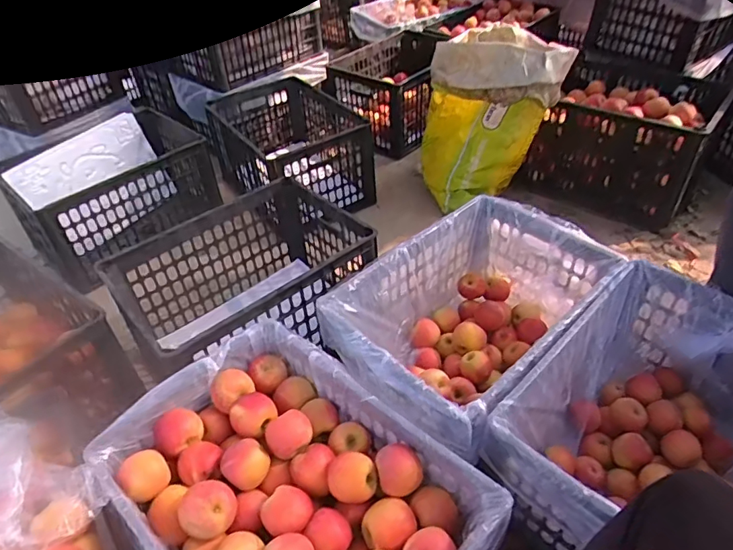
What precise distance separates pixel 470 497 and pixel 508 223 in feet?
1.873

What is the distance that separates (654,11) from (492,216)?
0.964 metres

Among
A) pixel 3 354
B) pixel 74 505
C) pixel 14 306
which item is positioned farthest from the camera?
pixel 14 306

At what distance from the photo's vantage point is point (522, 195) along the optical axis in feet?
4.630

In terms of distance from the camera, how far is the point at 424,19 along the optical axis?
1934mm

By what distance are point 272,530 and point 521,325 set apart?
63.6cm

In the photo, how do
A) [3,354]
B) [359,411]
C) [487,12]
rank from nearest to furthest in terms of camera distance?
[359,411]
[3,354]
[487,12]

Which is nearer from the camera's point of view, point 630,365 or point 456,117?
point 630,365

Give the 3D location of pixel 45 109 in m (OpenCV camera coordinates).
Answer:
(-0.858, -0.443, 1.365)

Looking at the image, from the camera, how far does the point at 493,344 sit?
1.034 meters

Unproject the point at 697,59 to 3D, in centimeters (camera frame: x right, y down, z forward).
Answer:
(104.7, -68.3, 162.0)

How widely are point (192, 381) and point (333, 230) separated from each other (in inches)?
18.53

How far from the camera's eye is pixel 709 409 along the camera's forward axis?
0.896 m

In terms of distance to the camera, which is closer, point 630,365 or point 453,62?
point 630,365

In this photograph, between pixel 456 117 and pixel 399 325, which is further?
pixel 456 117

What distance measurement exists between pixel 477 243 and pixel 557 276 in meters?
0.184

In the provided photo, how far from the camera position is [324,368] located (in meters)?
0.776

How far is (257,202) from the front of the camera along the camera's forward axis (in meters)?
1.157

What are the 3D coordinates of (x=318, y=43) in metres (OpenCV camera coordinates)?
(-0.161, -0.776, 1.712)

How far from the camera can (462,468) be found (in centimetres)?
64.4

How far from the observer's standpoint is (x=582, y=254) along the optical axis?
94.0 centimetres

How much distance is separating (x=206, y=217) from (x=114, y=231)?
14.04 inches

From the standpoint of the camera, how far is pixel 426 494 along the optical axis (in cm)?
67.9
